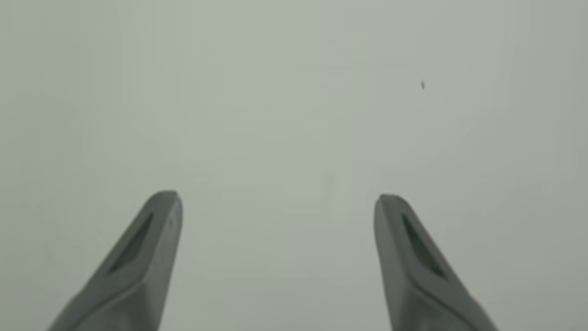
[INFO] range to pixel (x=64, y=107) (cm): 53
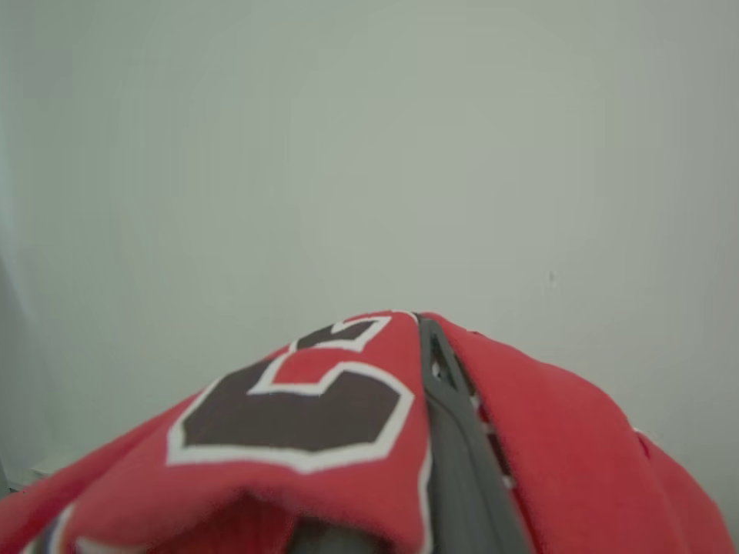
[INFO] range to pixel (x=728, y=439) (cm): 39
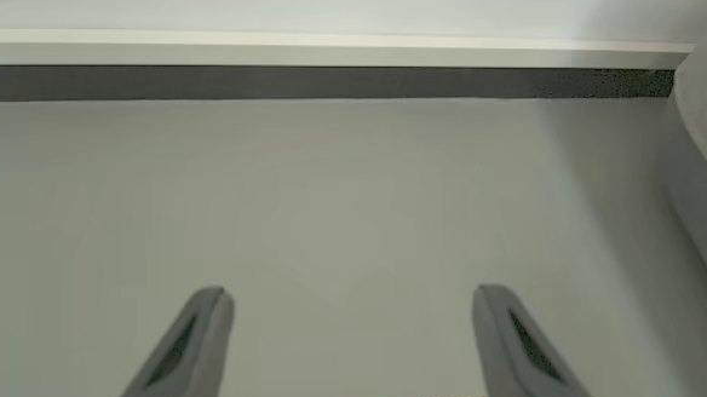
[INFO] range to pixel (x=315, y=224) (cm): 50
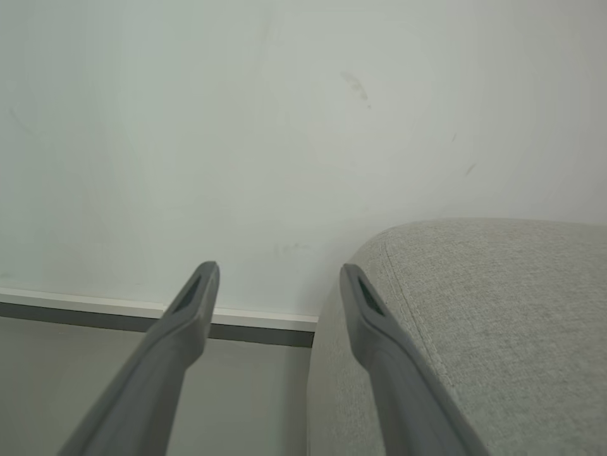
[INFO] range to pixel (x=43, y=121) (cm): 37
